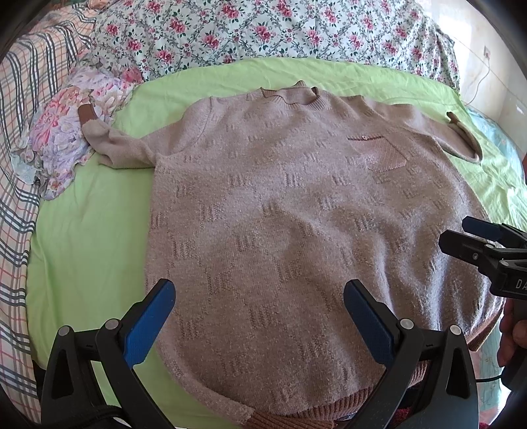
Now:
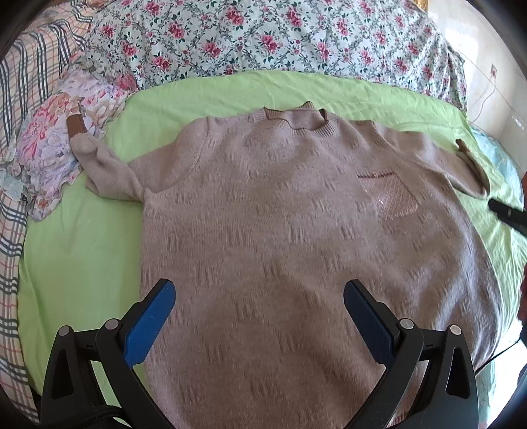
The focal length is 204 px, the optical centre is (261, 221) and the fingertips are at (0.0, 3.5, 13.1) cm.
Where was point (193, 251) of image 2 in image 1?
[199, 193]
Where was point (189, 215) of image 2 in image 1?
[196, 169]
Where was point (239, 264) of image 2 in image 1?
[240, 202]
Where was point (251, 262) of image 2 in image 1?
[251, 201]
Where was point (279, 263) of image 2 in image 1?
[276, 202]
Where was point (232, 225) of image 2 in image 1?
[233, 172]
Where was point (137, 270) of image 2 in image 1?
[147, 216]
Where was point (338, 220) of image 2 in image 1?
[329, 170]
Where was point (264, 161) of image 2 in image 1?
[262, 128]
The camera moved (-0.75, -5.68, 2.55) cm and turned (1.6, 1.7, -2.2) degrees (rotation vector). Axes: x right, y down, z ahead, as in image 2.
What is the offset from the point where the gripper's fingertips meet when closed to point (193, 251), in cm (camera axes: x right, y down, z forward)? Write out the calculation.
In image 1: (199, 193)
Lens distortion: small
Corrected for the turn = (199, 193) rotated by (-1.6, -1.7, 2.2) degrees = (194, 196)
Shift in y = 196 - 251 = -55 px
Pixels from centre = 196 - 221 = -25 px
Depth = (focal length * move down - pixels from centre * move ahead) / shift = (204 * (-5.68) - (-25) * 2.55) / (-55) = (-1158.72 - (-63.75)) / (-55) = -1094.97 / (-55) = 19.9 cm
Right of the camera ~ -7.0 cm
Down from the camera ~ 3.1 cm
Offset = (right, down, depth) - fingertips = (-7.0, 3.1, 19.9) - (0.0, 3.5, 13.1) = (-7.0, -0.4, 6.8) cm
Between the fingers? no
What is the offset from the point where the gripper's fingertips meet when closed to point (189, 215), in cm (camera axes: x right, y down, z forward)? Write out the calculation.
In image 1: (196, 169)
Lens distortion: too large to triangulate
Depth ~ 22.1 cm
Right of the camera ~ -8.1 cm
Down from the camera ~ -0.6 cm
Offset = (right, down, depth) - fingertips = (-8.1, -0.6, 22.1) - (0.0, 3.5, 13.1) = (-8.1, -4.1, 9.0) cm
Between the fingers? no
